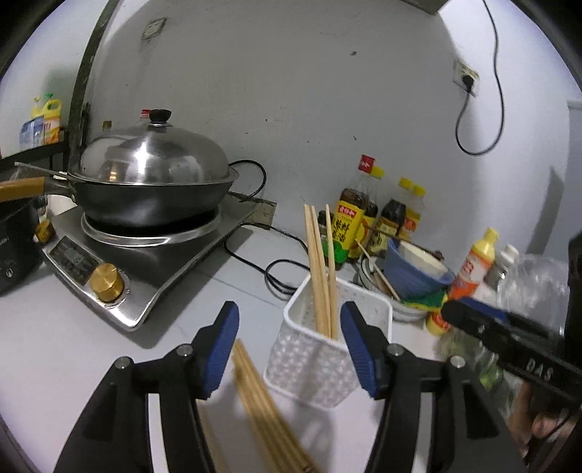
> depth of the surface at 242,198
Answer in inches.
23.5 inches from the camera.
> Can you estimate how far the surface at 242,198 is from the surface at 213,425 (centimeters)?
About 53.8 centimeters apart.
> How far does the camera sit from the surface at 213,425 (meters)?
I'd estimate 0.164 meters.
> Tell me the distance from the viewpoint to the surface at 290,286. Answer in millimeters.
418 millimeters from the camera.
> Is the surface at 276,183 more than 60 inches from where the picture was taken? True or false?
false
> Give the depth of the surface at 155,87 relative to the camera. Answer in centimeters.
Close to 48.4 centimeters.
